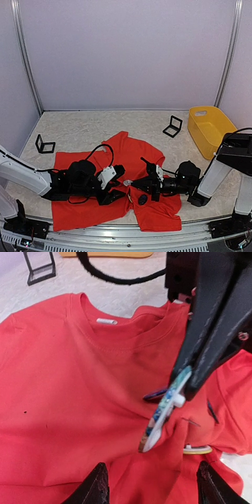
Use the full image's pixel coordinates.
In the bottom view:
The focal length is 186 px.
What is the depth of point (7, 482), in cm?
12.3
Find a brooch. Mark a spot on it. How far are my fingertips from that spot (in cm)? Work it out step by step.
Where the fingertips would meet: pixel (152, 470), depth: about 9.4 cm
Brooch: pixel (162, 409), depth: about 6.7 cm
Ahead = object depth - fingertip depth = 6.7 - 9.4 = -2.7 cm
Right of the fingertips: about 0.3 cm
Down from the fingertips: about -3.9 cm
Total distance = sqrt(ahead^2 + right^2 + down^2) = sqrt((-2.7)^2 + 0.3^2 + (-3.9)^2) = 4.8 cm
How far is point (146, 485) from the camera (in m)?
0.136
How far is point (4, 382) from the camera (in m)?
0.185
